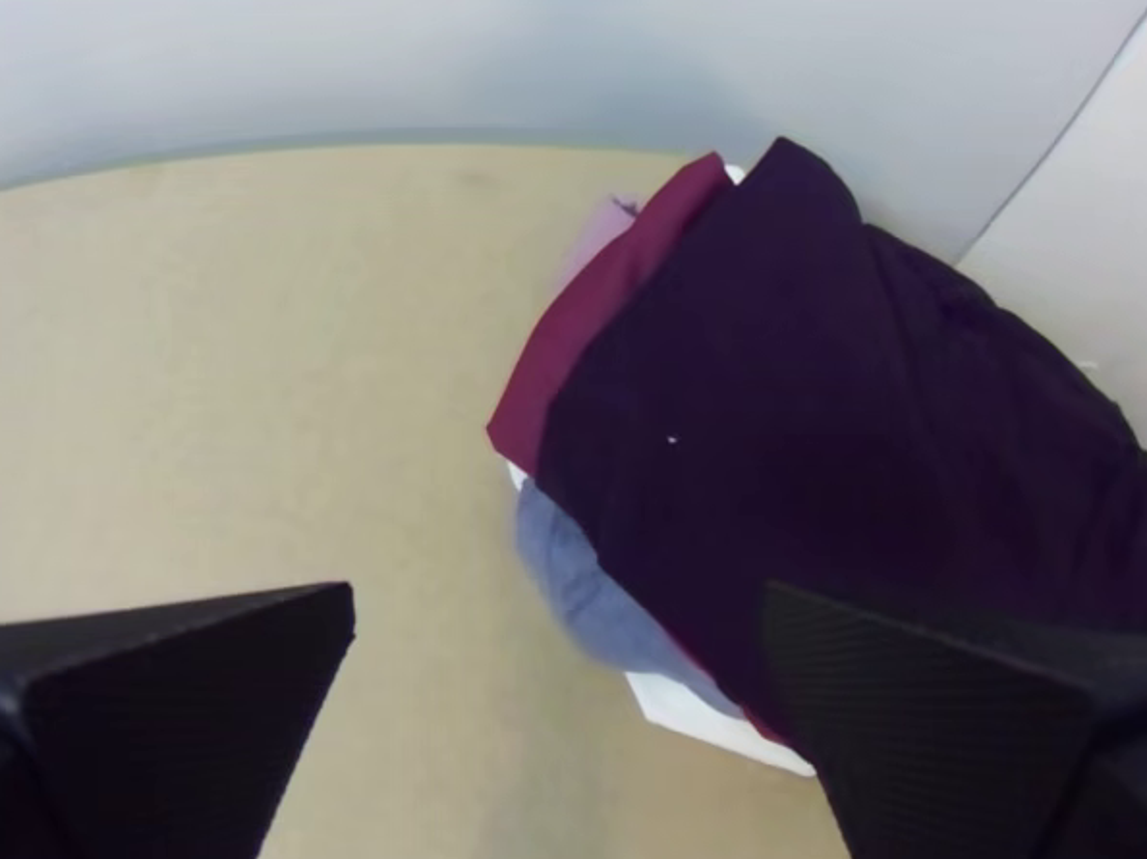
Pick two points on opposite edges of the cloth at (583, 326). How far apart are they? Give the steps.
Real span: about 17.0 cm
Edge pixels: (498, 448), (701, 159)
Span in the image = sqrt((701 - 498)^2 + (448 - 159)^2) = 353 px
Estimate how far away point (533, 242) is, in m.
0.46
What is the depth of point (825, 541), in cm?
22.6
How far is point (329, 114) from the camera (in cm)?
51.0
